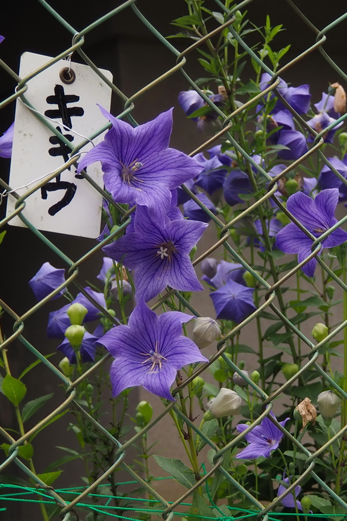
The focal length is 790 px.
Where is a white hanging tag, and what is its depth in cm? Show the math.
Position in the image: (53, 152)
Edge pixels: (57, 232), (61, 60)
Apparent span = sqrt((61 - 57)**2 + (232 - 60)**2) = 172 px
True span ~ 12.1 cm
Distance from the camera = focal length * true span / apparent span = 790 * 12.1 / 172 = 55.6 cm
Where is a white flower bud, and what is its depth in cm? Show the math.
Position in the image: (224, 404)
Edge pixels: (207, 411), (240, 397)
Apparent span = sqrt((240 - 207)**2 + (411 - 397)**2) = 36 px
True span ~ 2.8 cm
Distance from the camera = focal length * true span / apparent span = 790 * 2.8 / 36 = 61.4 cm
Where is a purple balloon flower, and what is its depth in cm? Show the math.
Position in the image: (142, 163)
Edge pixels: (104, 140), (178, 186)
Apparent span = sqrt((178 - 104)**2 + (186 - 140)**2) = 87 px
True span ~ 6.1 cm
Distance from the camera = focal length * true span / apparent span = 790 * 6.1 / 87 = 55.4 cm
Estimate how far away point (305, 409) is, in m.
0.67
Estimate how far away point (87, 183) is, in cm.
56.5
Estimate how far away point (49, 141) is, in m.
0.55
